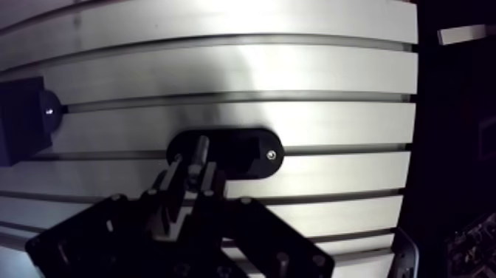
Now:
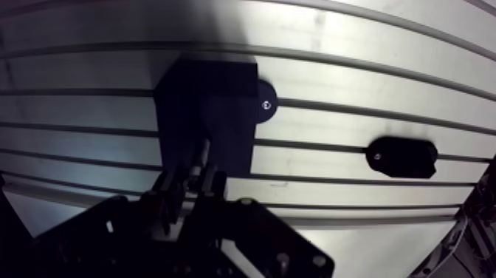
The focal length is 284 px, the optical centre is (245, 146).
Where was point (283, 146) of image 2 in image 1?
[82, 160]
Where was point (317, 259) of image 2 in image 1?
on the gripper
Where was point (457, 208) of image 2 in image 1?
[392, 235]
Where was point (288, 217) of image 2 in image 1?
hidden
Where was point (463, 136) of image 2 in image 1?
[327, 111]
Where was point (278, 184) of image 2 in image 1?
hidden
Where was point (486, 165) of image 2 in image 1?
[407, 155]
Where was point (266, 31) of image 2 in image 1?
[44, 46]
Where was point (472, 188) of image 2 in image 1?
[400, 198]
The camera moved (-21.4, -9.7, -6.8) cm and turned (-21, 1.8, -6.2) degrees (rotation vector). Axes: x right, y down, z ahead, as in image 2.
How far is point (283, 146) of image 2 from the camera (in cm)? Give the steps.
Same point in image 1: (82, 160)
Lens distortion: too large to triangulate
Depth by eye ≈ 30.6 cm
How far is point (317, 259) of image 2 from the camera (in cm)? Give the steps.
Same point in image 1: it moves with the camera, so can't triangulate
Depth by eye ≈ 9.3 cm
